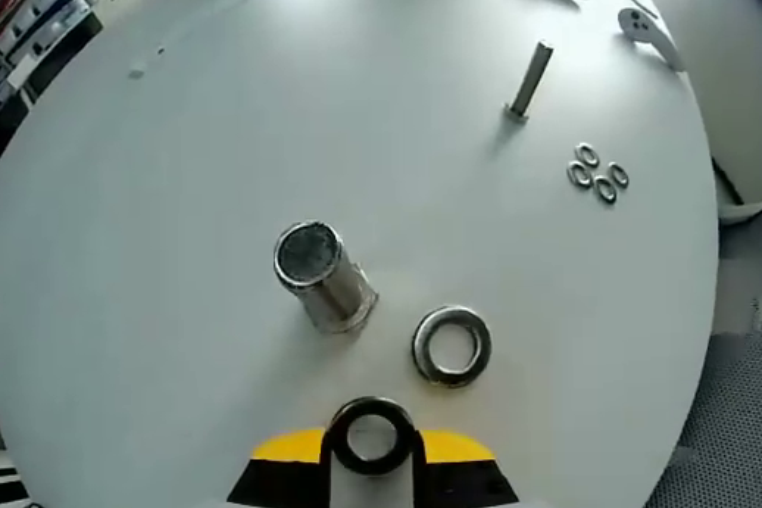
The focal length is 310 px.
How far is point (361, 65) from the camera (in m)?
0.17
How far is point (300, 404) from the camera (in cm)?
12.9
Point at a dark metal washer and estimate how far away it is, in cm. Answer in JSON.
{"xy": [459, 317], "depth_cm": 13.2}
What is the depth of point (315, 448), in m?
0.09
